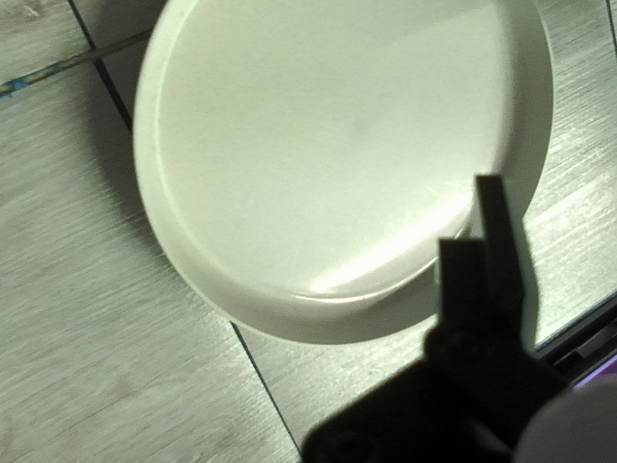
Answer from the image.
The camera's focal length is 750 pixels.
Which one is more distant from the lens: the spot at pixel (30,21) or the spot at pixel (390,64)? -> the spot at pixel (390,64)
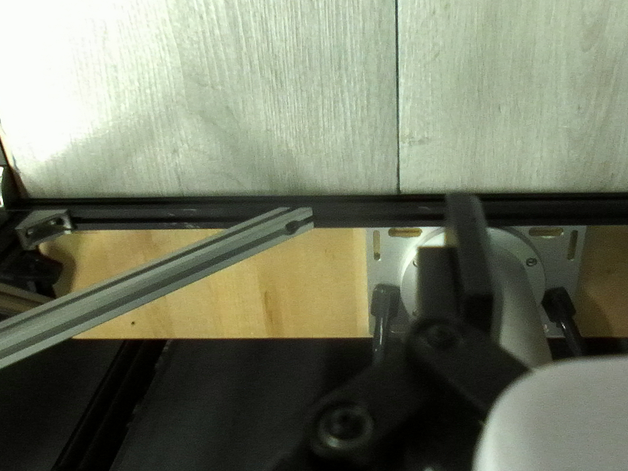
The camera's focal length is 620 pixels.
Which one is more distant from the lens: the spot at pixel (273,218) or the spot at pixel (444,298)? -> the spot at pixel (273,218)
